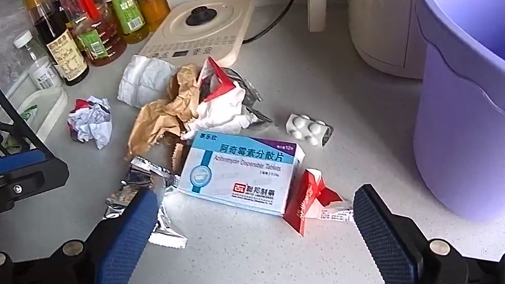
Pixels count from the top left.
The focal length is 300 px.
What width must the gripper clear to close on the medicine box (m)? 0.066 metres
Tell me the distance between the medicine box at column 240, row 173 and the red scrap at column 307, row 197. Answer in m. 0.064 metres
